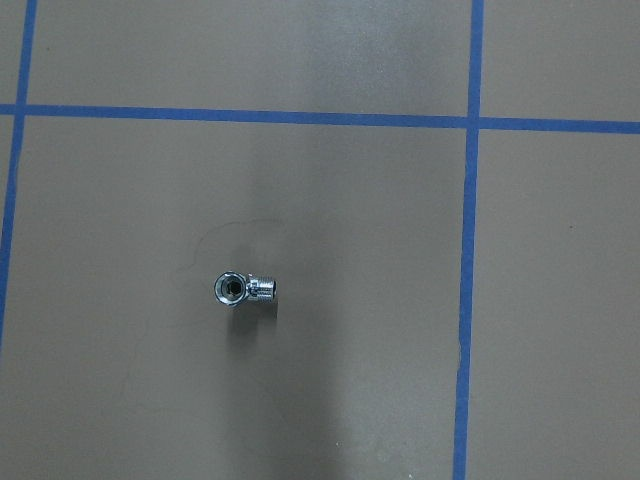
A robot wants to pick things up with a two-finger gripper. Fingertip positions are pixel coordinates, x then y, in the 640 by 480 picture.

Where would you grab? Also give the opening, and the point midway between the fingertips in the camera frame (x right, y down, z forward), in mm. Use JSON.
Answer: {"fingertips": [[245, 317], [255, 259]], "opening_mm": 46, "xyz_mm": [-55, 40, 364]}

